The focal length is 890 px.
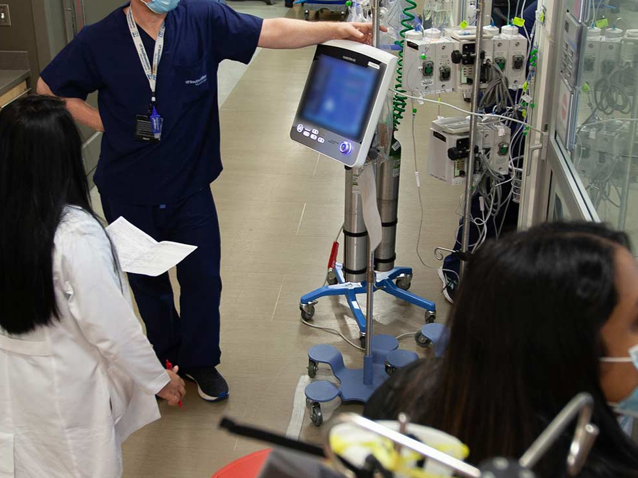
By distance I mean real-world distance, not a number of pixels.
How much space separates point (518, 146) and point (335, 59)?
130cm

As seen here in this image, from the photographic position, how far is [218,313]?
11.3 ft

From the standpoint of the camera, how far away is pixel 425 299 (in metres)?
4.13

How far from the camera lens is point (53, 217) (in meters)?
2.06

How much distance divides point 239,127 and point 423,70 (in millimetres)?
3221

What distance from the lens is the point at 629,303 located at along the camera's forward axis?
1116mm

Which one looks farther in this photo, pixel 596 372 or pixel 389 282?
pixel 389 282

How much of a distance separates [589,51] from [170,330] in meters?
1.86

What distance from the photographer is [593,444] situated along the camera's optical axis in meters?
1.07

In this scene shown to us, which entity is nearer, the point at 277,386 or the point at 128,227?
the point at 128,227

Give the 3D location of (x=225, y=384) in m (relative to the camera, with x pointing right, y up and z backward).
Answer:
(-0.34, -0.55, -3.51)

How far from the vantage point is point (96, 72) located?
318 centimetres

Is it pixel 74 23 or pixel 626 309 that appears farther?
pixel 74 23

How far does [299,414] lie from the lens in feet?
11.1

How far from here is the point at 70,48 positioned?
126 inches

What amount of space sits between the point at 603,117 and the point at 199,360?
5.75 feet

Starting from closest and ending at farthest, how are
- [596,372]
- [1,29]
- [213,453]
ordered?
1. [596,372]
2. [213,453]
3. [1,29]

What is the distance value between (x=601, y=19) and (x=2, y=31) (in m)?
3.31

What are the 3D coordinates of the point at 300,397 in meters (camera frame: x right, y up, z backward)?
(-0.06, -0.61, -3.49)

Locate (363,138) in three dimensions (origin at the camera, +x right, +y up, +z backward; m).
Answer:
(0.15, 0.33, -2.90)

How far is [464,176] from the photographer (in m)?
3.91

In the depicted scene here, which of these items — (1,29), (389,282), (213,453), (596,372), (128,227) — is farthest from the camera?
(1,29)

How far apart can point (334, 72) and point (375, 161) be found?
509 mm
